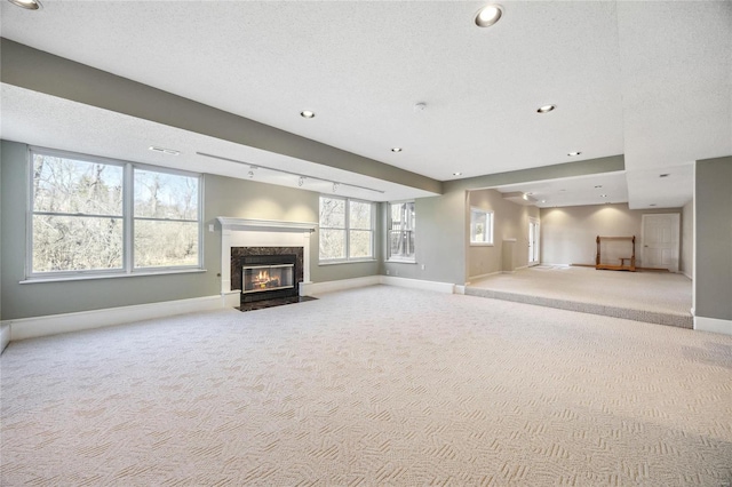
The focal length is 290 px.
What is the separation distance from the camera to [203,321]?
168 inches

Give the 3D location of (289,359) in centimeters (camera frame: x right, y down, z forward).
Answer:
(-78, 119, 297)

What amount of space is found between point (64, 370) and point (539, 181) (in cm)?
700

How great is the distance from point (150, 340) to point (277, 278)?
274cm

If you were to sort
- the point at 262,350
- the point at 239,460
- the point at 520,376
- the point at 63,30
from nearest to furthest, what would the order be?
the point at 239,460, the point at 63,30, the point at 520,376, the point at 262,350

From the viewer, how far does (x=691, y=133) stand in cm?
293

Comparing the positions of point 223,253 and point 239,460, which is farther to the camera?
point 223,253

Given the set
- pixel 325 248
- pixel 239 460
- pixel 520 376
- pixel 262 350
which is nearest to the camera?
pixel 239 460

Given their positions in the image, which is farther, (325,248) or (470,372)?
(325,248)

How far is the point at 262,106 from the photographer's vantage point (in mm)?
3088

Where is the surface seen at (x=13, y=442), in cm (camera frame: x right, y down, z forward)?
(-211, 119, 174)

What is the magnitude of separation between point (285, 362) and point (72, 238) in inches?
138

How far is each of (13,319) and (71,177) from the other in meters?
1.85

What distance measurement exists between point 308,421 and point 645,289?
7695mm

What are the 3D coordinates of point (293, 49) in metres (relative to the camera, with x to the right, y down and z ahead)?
(-0.53, -1.42, 2.13)

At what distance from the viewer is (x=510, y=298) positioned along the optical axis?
578 cm

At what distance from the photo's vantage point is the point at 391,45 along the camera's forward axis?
206 cm

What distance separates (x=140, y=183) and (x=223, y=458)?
14.4 feet

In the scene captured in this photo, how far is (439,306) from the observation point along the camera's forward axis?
5316 millimetres

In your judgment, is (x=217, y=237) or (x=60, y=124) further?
(x=217, y=237)

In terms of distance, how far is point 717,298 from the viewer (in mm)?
3816

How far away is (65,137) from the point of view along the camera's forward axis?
10.8 ft

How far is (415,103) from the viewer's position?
2.93m
